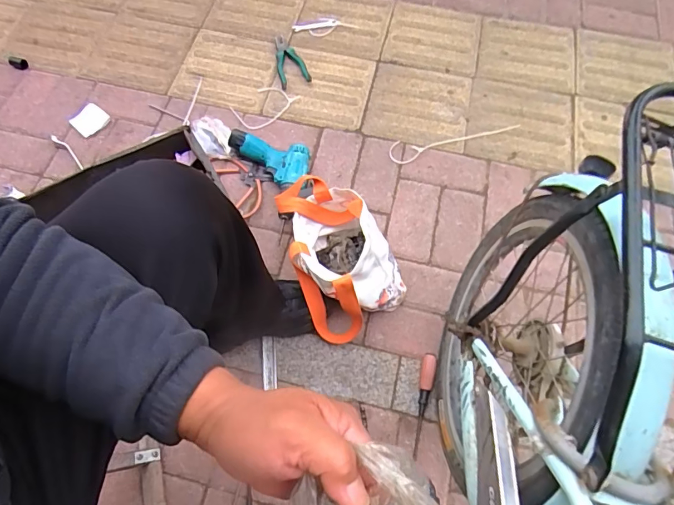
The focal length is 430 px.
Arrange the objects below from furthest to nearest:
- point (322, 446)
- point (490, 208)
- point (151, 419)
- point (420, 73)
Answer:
point (420, 73)
point (490, 208)
point (151, 419)
point (322, 446)

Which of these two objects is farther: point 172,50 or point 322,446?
point 172,50

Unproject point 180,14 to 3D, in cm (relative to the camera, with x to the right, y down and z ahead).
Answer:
(-41.7, -63.3, 110.7)

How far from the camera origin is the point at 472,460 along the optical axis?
0.513 metres

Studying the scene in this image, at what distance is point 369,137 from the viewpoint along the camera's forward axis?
99.6 centimetres

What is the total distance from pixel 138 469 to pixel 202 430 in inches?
22.16

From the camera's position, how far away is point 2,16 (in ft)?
3.585

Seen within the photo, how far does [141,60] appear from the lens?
105.4 cm

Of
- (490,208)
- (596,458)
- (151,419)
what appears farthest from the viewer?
(490,208)

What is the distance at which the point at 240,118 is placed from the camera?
3.321 feet

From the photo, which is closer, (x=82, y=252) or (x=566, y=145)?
(x=82, y=252)

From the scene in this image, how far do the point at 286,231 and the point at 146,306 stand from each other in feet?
1.988

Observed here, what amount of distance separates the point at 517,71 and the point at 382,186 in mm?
457

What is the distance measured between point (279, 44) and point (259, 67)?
0.074 metres

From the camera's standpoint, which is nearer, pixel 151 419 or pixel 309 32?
pixel 151 419

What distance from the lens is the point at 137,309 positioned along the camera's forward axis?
0.298 meters

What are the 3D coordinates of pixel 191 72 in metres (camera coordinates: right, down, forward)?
(-0.370, -0.455, 1.054)

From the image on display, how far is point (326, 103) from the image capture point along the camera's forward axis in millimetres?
1035

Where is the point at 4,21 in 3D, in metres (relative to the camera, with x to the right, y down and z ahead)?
(-0.891, -0.620, 1.086)

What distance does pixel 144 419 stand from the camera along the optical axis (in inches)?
10.93

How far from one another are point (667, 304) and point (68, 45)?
4.334 feet

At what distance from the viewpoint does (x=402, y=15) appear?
1.133m

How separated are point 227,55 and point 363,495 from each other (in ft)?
3.592
